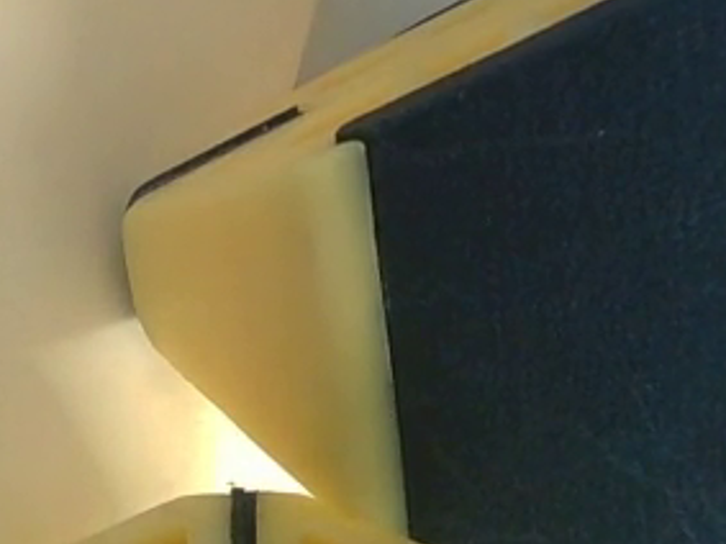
Q: What is the true 3D distance from the spot at <516, 106> to the spot at <401, 42>?
(1) 0.014 meters
(2) 0.042 meters
(3) 0.024 meters
A: (2) 0.042 meters
Q: Guess how far the spot at <678, 111> is from the lens.
(1) 0.110 meters
(2) 0.067 meters
(3) 0.041 meters
(4) 0.182 meters
A: (2) 0.067 meters
Q: distance camera the spot at <370, 327>
(1) 0.022 meters
(2) 0.034 meters
(3) 0.051 meters
(4) 0.078 meters
A: (4) 0.078 meters
Q: What depth would a depth sensor at the camera report for the spot at <227, 309>?
(1) 0.090 meters
(2) 0.054 meters
A: (1) 0.090 meters
Q: Which is the far one, the spot at <16, 306> or the spot at <516, 106>?
(1) the spot at <16, 306>
(2) the spot at <516, 106>
A: (1) the spot at <16, 306>
Q: Can you tell me whether the spot at <401, 42> or the spot at <437, 519> is closer to the camera?
(1) the spot at <437, 519>
(2) the spot at <401, 42>
A: (1) the spot at <437, 519>
